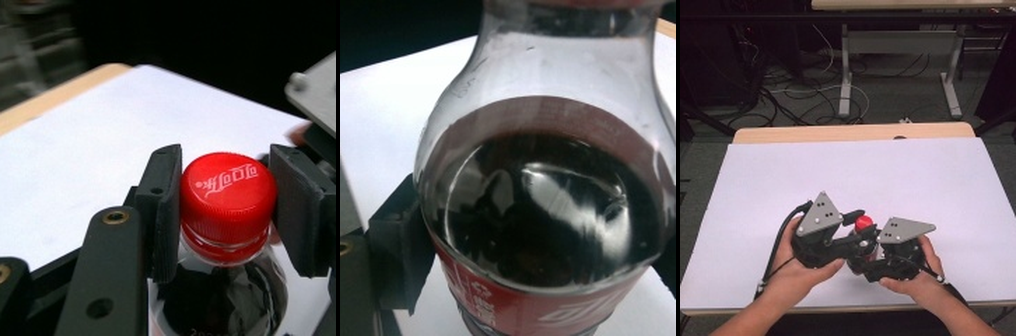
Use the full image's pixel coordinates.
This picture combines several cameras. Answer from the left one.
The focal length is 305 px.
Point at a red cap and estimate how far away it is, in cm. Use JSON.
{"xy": [227, 192], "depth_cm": 9.3}
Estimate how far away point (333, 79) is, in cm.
10.7
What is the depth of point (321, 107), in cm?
10.5
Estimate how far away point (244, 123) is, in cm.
49.6
